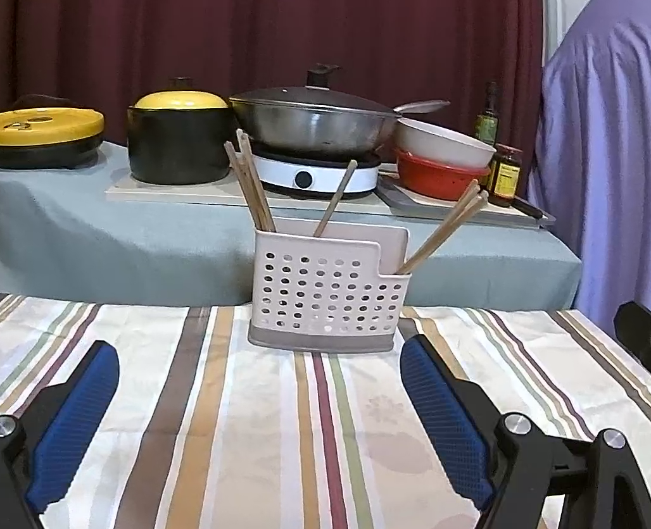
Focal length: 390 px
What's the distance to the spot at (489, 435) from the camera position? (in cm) Roughly 7.5 cm
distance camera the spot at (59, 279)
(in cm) Roughly 55.8 cm
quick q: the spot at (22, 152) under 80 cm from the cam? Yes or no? Yes
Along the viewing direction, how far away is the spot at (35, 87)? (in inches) Roughly 32.0 in
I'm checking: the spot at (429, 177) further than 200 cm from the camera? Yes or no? No
